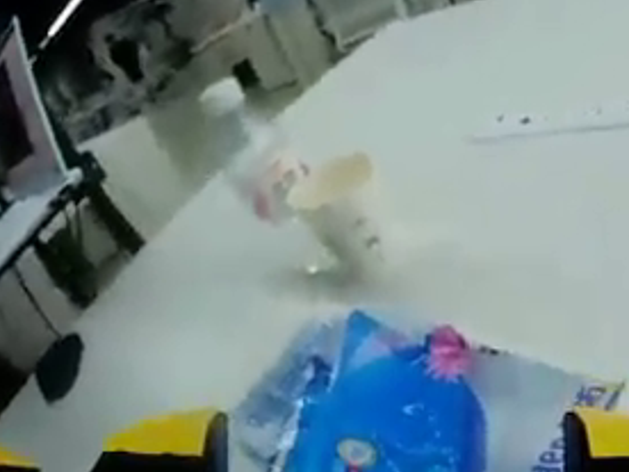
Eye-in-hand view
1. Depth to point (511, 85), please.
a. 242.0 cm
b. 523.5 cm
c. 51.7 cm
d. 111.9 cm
c
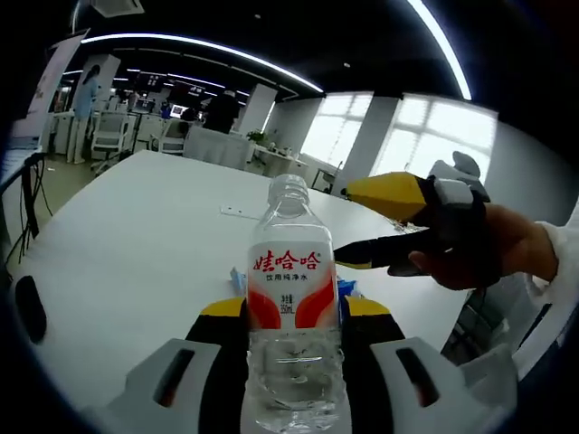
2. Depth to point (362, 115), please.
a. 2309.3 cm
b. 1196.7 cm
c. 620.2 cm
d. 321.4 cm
d
